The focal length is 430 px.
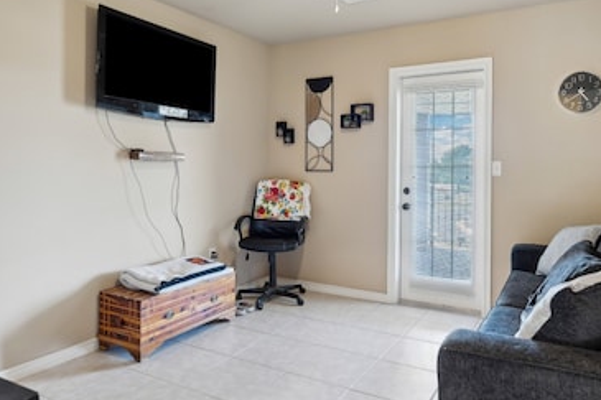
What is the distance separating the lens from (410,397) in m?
2.42

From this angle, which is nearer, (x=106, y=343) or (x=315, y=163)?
(x=106, y=343)

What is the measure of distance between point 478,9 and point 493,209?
1.62 metres

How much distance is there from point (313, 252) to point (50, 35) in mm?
2816

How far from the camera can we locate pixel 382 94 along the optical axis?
3836 millimetres

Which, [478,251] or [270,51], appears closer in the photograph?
[478,251]

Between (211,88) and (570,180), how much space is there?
9.76 ft

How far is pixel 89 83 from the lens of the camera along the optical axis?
2962mm

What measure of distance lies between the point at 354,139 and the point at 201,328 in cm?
206

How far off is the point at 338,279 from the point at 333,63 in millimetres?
2087

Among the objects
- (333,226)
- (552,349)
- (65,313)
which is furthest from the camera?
(333,226)

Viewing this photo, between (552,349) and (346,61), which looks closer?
(552,349)

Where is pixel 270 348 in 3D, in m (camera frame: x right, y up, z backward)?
(-0.18, -0.98, -3.07)

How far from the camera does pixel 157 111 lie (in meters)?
3.28

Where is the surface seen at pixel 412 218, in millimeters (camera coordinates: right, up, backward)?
(1029, -150, -3877)

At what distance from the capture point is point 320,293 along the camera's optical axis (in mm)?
4313

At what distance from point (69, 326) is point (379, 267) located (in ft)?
7.93

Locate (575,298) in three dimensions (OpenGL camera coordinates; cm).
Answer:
(89, -31, -136)

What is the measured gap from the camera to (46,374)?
2.80 metres

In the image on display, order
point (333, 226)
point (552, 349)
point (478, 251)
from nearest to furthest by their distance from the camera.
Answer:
point (552, 349), point (478, 251), point (333, 226)

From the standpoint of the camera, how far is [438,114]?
3679mm

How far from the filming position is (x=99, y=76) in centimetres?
292

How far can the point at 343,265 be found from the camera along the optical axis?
4.22m
